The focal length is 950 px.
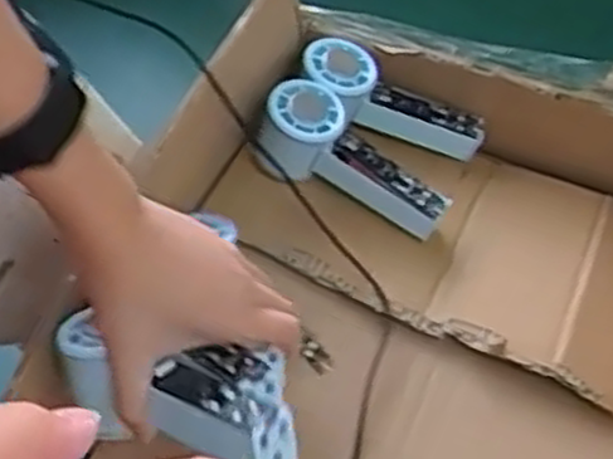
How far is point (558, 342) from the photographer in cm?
64.8

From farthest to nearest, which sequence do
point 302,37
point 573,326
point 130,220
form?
point 302,37, point 573,326, point 130,220

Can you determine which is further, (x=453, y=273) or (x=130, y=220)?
(x=453, y=273)

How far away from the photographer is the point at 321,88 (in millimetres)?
707

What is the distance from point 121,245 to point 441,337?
0.287 meters

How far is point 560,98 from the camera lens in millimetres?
715

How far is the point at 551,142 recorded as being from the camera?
755 millimetres

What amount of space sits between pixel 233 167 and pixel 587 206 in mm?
263

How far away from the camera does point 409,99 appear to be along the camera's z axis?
751 mm

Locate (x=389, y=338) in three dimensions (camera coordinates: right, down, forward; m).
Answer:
(0.058, 0.077, 0.670)

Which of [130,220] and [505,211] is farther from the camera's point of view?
[505,211]

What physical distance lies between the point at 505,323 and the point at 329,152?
0.173m

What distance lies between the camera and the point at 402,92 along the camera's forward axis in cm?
75.9

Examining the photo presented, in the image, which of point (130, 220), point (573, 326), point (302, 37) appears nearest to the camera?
point (130, 220)

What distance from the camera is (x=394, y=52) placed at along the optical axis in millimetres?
735

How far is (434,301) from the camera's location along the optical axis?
67.5 cm

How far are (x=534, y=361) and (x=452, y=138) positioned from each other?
19.3 centimetres

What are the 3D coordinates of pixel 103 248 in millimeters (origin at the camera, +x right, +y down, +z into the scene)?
(-97, 9, 449)

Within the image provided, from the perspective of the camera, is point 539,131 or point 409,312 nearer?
point 409,312

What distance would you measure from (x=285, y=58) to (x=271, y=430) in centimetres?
36.3

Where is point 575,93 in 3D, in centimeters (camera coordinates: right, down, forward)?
(19.7, -10.0, 70.3)

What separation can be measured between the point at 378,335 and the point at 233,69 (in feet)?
0.716

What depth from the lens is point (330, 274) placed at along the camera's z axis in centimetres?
67.9
